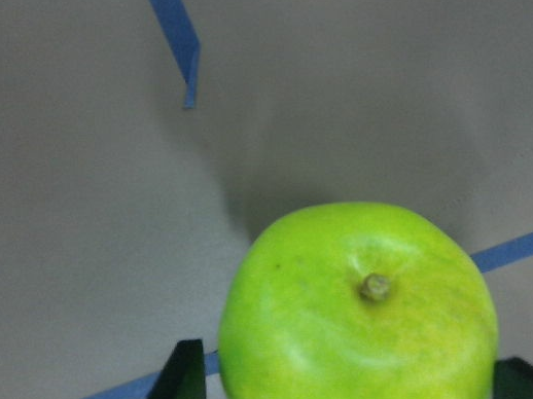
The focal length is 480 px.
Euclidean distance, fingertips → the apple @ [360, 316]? Around 1.3 inches, I'd say.
